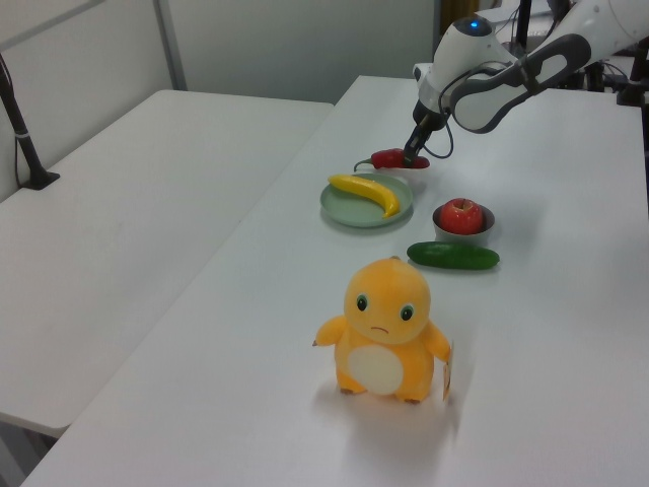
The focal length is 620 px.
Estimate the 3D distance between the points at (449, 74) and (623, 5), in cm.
32.2
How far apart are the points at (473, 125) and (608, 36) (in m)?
0.25
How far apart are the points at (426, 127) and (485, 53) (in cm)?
20.4
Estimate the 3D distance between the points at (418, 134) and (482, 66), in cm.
21.2
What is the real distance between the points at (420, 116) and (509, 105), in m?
0.24
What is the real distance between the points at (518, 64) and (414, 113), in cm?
29.8
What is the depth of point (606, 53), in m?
0.98
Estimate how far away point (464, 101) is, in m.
1.09
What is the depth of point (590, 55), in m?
0.97
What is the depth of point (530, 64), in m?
1.01
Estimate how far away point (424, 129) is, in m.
1.29
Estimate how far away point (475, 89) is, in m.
1.08
